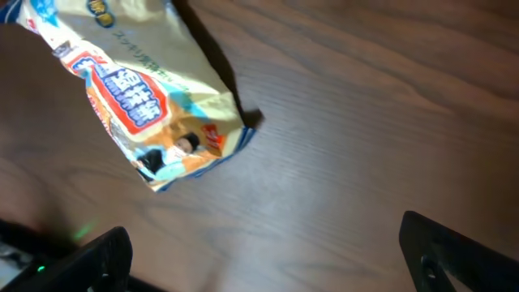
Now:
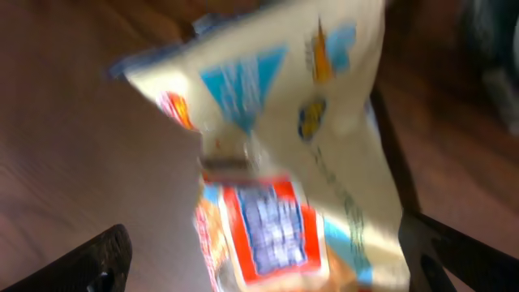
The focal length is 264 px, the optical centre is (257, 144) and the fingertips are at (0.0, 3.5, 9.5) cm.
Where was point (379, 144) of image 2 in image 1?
[177, 25]
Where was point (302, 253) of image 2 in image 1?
[159, 108]
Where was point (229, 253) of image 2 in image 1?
[111, 115]
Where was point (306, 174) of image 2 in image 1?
[109, 46]
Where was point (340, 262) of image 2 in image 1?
[176, 106]
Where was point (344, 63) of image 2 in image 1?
out of view
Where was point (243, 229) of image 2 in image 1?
[111, 96]
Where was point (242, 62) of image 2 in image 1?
out of view
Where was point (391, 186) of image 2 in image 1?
[196, 51]
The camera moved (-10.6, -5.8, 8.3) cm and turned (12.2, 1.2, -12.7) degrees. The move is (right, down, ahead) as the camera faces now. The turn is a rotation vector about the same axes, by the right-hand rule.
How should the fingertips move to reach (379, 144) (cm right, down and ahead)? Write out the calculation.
Match in image 1: (177, 25)
Lens distortion: small
With the camera's turn undone = (177, 25) rotated by (-12.2, -1.2, 12.7) degrees = (197, 73)
Parallax in x = 197 − 379 = -182 px
Pixels from centre = 197 − 257 = -60 px
Depth = (focal length × move right − pixels from centre × move ahead) ÷ parallax = (264 × (-10.6) − (-60) × 8.3) ÷ (-182) = (-2798.4 − (-498)) ÷ (-182) = -2300.4 ÷ (-182) = 12.6 cm
Right of the camera = (x − centre x) × depth ÷ focal length = (379 − 257) × 12.6 ÷ 264 = 5.8 cm
Down from the camera = (y − centre y) × depth ÷ focal length = (144 − 144) × 12.6 ÷ 264 = 0.0 cm
Offset = (right, down, depth) − fingertips = (5.8, 0.0, 12.6) − (0.0, 3.5, 9.5) = (5.8, -3.5, 3.1) cm
Is that point where the fingertips would close? no
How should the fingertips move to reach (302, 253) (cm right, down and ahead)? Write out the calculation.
Match in image 1: (159, 108)
Lens distortion: small
With the camera's turn undone = (159, 108) rotated by (-12.2, -1.2, 12.7) degrees = (158, 143)
Parallax in x = 158 − 302 = -144 px
Pixels from centre = 158 − 257 = -99 px
Depth = (focal length × move right − pixels from centre × move ahead) ÷ parallax = (264 × (-10.6) − (-99) × 8.3) ÷ (-144) = (-2798.4 − (-821.7)) ÷ (-144) = -1976.7 ÷ (-144) = 13.7 cm
Right of the camera = (x − centre x) × depth ÷ focal length = (302 − 257) × 13.7 ÷ 264 = 2.3 cm
Down from the camera = (y − centre y) × depth ÷ focal length = (253 − 144) × 13.7 ÷ 264 = 5.7 cm
Offset = (right, down, depth) − fingertips = (2.3, 5.7, 13.7) − (0.0, 3.5, 9.5) = (2.3, 2.2, 4.2) cm
Is that point where the fingertips would close? no
